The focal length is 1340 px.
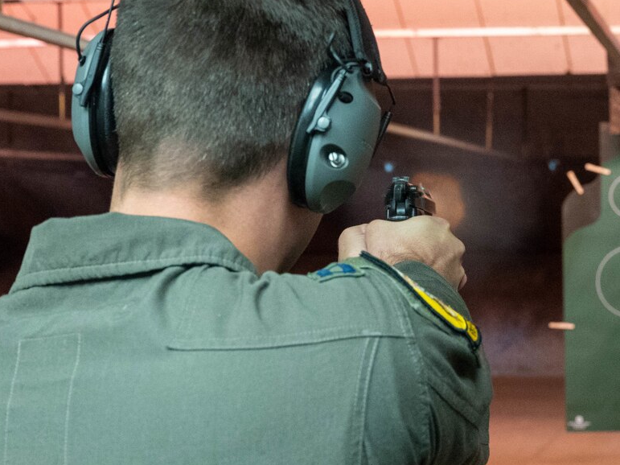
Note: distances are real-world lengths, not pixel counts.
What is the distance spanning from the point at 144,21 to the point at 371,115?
18cm

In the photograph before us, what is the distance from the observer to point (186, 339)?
0.84 metres

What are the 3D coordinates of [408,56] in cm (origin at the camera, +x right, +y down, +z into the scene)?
(76, -135, 1024)

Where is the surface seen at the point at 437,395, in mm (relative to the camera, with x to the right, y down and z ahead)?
(85, 109, 890)

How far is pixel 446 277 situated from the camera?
103 centimetres

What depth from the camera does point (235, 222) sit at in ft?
3.16

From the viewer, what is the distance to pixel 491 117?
41.0 feet

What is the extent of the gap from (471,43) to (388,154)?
4.78m

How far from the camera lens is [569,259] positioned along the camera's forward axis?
22.7 ft

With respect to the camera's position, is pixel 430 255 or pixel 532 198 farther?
pixel 532 198

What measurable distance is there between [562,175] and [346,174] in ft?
47.9

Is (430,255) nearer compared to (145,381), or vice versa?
(145,381)

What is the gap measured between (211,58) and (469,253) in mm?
14848

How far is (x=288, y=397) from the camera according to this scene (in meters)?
0.83

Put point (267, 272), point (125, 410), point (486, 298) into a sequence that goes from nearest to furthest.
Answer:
1. point (125, 410)
2. point (267, 272)
3. point (486, 298)

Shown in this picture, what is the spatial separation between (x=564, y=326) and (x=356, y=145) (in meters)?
5.85

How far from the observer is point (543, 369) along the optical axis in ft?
42.9

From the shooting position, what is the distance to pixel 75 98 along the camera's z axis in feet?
3.54

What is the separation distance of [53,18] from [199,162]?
968 cm

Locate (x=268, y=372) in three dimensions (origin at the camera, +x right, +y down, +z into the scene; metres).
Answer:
(-0.02, 0.09, 0.84)

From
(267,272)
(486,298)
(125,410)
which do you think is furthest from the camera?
(486,298)

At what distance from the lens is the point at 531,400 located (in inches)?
439

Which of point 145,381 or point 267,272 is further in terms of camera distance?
point 267,272
